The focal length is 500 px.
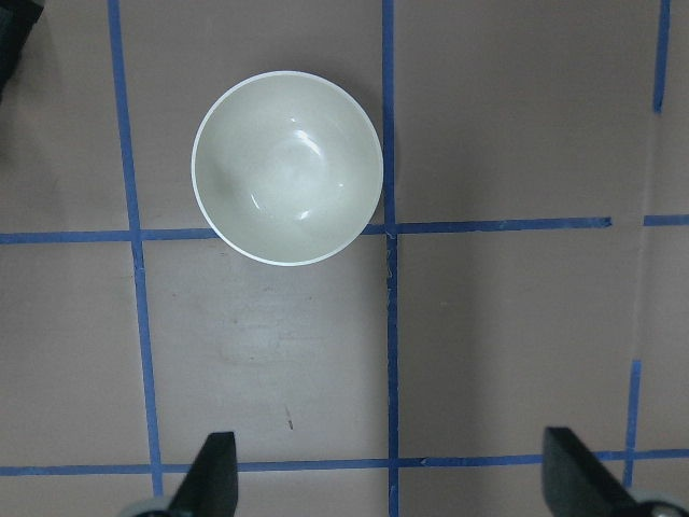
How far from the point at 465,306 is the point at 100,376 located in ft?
1.191

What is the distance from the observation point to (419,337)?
0.486 m

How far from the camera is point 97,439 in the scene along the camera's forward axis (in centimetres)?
50.2

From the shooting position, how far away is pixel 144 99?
0.447 metres

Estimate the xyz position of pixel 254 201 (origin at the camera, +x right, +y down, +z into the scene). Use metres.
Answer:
(-0.086, -0.054, 0.461)

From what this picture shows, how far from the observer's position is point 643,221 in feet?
1.534

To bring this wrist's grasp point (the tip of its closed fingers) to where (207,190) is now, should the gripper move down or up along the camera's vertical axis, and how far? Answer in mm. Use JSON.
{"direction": "up", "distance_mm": 115}

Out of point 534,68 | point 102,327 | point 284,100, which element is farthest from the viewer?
point 102,327

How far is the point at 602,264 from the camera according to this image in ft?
1.555

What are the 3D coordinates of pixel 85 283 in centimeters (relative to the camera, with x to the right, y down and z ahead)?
(-24.9, 2.2, 47.5)

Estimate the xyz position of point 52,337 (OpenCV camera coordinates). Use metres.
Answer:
(-0.286, 0.075, 0.484)

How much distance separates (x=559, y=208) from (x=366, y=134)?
0.661 feet

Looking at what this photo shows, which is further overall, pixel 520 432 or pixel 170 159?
pixel 520 432

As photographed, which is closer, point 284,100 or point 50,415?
point 284,100

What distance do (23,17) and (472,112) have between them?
398 millimetres

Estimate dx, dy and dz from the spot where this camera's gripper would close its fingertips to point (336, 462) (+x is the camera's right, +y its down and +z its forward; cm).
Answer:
(-2.4, 14.8, 34.7)

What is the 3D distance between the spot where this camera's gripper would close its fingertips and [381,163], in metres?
0.268

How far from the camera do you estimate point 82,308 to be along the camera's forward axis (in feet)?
1.571

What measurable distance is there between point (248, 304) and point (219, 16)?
10.22 inches

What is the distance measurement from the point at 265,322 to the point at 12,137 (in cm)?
28.5

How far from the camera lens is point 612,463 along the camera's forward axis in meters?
0.508

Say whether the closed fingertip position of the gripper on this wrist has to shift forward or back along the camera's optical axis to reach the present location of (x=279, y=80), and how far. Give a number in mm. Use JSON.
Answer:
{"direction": "forward", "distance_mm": 222}

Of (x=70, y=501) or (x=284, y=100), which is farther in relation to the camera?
(x=70, y=501)

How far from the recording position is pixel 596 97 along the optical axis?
0.448 metres

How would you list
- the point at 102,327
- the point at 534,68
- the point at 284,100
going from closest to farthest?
the point at 284,100, the point at 534,68, the point at 102,327

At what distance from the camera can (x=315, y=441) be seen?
1.651 feet

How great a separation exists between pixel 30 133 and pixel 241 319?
0.836 ft
